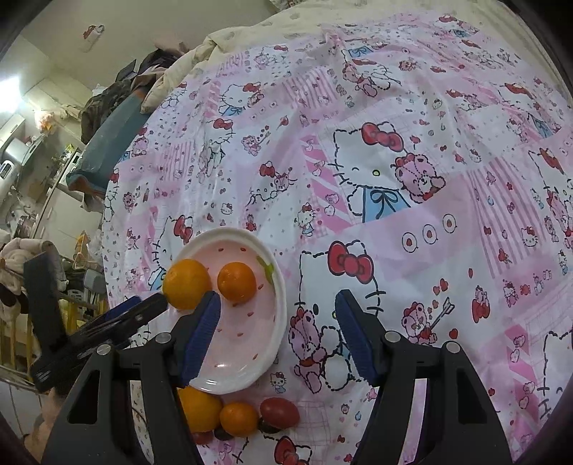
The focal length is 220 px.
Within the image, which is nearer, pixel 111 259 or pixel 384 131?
pixel 384 131

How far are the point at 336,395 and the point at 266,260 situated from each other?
0.151 meters

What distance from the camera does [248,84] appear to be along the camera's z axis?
0.425 meters

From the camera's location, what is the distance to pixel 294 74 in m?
0.325

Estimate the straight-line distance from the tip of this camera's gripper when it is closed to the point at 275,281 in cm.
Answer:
8.5

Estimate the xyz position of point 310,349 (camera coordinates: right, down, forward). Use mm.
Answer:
(29, 99, 178)

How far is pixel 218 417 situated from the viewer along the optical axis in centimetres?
17.5

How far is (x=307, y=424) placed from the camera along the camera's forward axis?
152mm

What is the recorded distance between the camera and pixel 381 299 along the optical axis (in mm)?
170

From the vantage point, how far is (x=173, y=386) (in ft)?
0.184

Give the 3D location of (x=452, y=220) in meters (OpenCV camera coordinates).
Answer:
(0.156, -0.016, 0.151)

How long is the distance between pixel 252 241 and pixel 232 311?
0.086m

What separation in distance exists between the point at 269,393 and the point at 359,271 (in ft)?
0.496

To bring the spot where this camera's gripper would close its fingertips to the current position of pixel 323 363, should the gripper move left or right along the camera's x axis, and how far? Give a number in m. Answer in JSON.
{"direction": "right", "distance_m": 0.039}

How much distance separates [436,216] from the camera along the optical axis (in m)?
0.165

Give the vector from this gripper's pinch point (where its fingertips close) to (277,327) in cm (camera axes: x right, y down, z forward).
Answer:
(-0.2, 4.6, 6.6)

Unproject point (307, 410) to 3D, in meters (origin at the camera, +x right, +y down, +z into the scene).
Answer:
(0.028, 0.162, 0.159)

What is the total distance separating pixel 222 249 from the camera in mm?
275

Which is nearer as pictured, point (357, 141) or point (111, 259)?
point (357, 141)

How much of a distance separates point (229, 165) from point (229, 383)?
294 mm

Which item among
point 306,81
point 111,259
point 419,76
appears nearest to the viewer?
point 419,76

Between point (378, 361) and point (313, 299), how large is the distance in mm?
129

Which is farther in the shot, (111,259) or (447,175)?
(111,259)

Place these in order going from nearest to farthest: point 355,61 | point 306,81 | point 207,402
point 207,402 < point 355,61 < point 306,81

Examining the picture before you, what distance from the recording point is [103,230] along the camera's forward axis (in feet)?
1.290

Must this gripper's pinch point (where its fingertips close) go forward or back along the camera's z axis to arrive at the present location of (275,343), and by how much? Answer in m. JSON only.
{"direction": "forward", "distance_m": 0.055}

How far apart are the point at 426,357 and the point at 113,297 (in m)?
0.537
